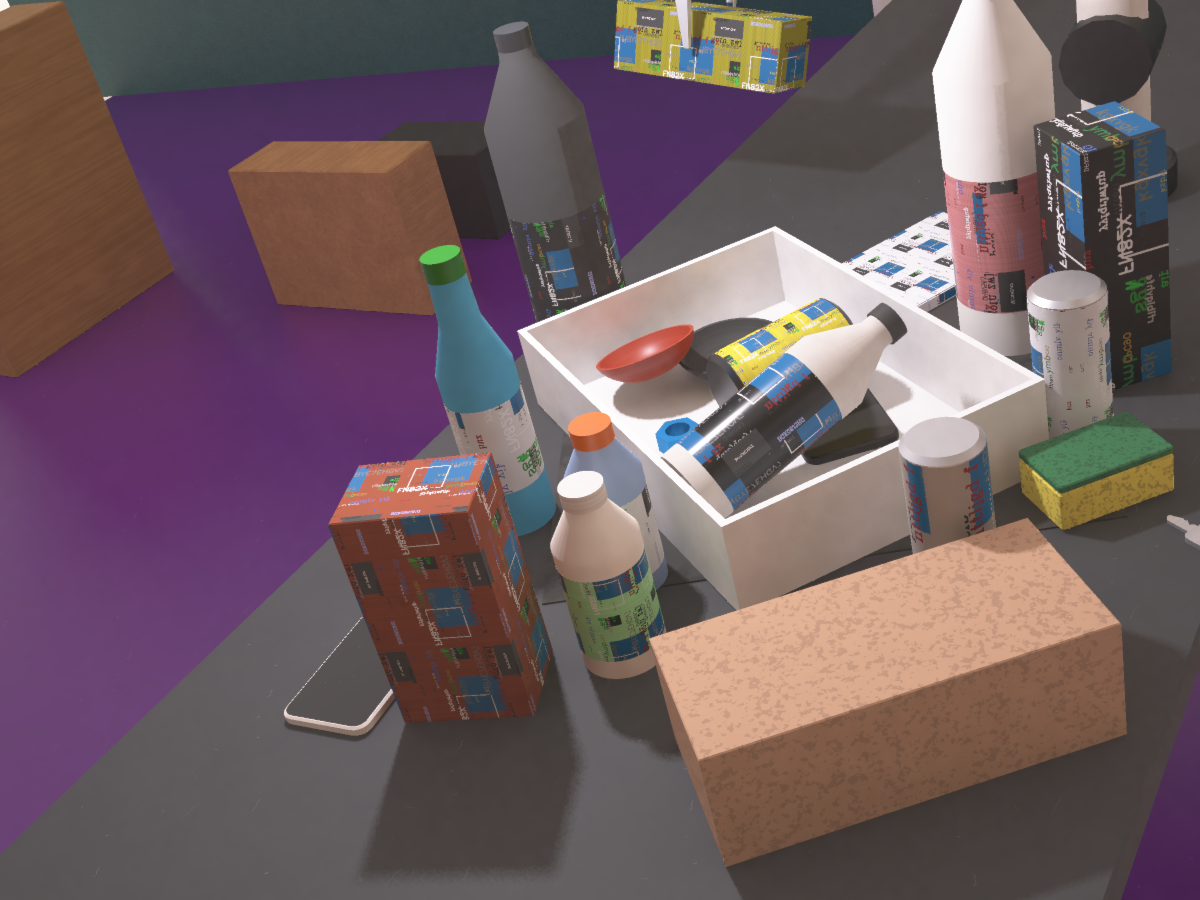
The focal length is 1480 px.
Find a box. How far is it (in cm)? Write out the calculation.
Location: (890, 688)
Endpoints: (861, 571), (936, 796)
Apparent span = √((936 − 861)² + (796 − 571)²) = 237 px
Physical span ≈ 13.7 cm
Distance from the camera = focal length × physical span / apparent span = 1480 × 13.7 / 237 = 85.6 cm
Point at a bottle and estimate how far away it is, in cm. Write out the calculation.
Location: (783, 411)
Endpoints: (692, 487), (897, 314)
Apparent span = √((897 − 692)² + (487 − 314)²) = 268 px
Physical span ≈ 20.3 cm
Distance from the camera = focal length × physical span / apparent span = 1480 × 20.3 / 268 = 112.1 cm
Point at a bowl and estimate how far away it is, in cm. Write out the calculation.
Location: (644, 350)
Endpoints: (605, 375), (692, 338)
Apparent span = √((692 − 605)² + (375 − 338)²) = 95 px
Physical span ≈ 7.9 cm
Distance from the camera = focal length × physical span / apparent span = 1480 × 7.9 / 95 = 123.1 cm
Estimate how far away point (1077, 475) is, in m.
1.00
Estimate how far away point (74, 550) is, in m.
3.00
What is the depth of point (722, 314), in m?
1.36
